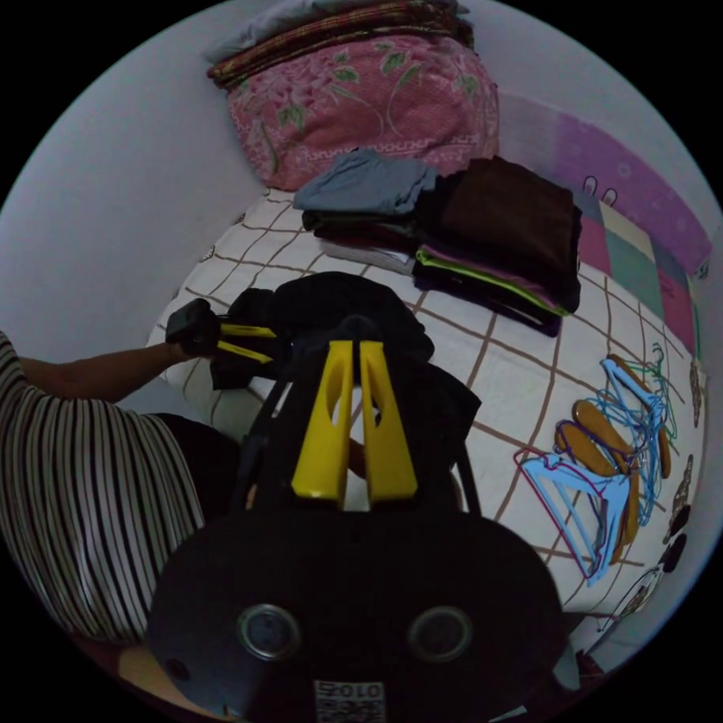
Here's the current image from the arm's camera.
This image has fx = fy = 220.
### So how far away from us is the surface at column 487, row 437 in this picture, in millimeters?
426 millimeters

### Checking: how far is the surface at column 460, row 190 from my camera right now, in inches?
15.5 inches

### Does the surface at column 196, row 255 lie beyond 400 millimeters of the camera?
yep

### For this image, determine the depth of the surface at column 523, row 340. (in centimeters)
49.0 centimeters

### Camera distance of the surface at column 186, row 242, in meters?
0.806 meters

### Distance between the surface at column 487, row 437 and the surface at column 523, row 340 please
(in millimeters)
273 millimeters

